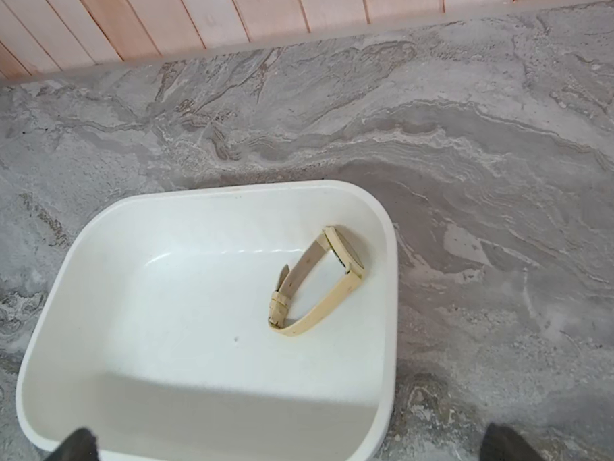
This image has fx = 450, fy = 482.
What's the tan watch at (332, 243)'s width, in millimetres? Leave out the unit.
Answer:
43
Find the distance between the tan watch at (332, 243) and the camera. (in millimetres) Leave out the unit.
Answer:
303
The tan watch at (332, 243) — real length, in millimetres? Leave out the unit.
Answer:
76
